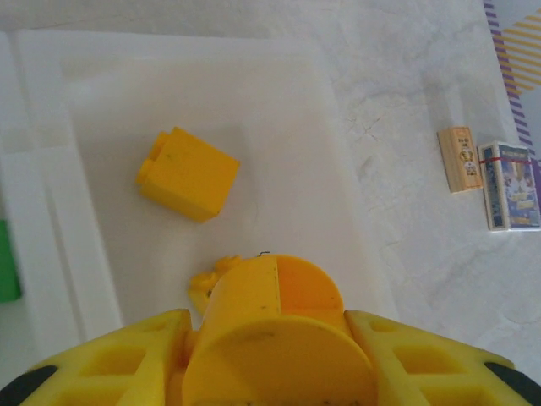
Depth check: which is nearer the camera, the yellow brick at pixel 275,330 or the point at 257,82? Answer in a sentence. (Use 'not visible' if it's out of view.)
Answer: In this photo, of the yellow brick at pixel 275,330 and the point at 257,82, the one closer to the camera is the yellow brick at pixel 275,330.
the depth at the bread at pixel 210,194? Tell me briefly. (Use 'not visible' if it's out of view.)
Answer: not visible
